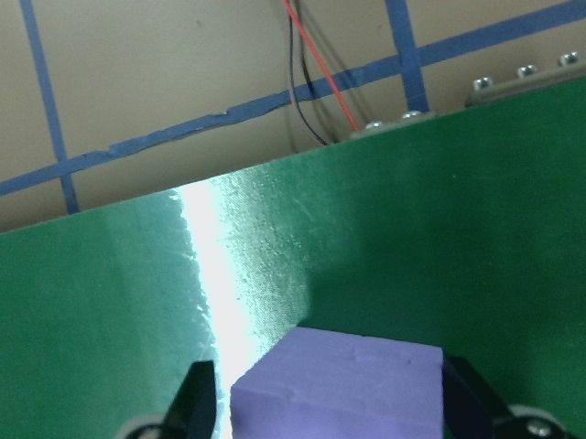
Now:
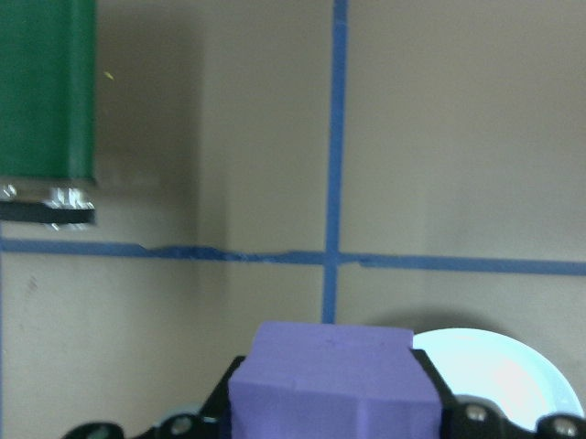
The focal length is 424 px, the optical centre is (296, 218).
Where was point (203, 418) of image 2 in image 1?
on the gripper
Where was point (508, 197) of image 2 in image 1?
out of view
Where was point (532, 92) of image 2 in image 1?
out of view
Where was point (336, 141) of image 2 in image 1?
out of view
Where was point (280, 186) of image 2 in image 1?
out of view
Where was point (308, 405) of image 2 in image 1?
moved
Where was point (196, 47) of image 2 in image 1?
out of view
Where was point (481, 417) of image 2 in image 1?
on the gripper
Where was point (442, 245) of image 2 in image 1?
out of view
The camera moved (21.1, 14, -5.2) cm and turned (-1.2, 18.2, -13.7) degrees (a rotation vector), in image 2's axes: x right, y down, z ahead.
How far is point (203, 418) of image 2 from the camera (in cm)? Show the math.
Same point in image 1: it moves with the camera, so can't triangulate
Estimated depth ≈ 10.9 cm
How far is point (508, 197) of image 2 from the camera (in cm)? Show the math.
Same point in image 1: out of view, so can't triangulate
Estimated depth ≈ 29.2 cm
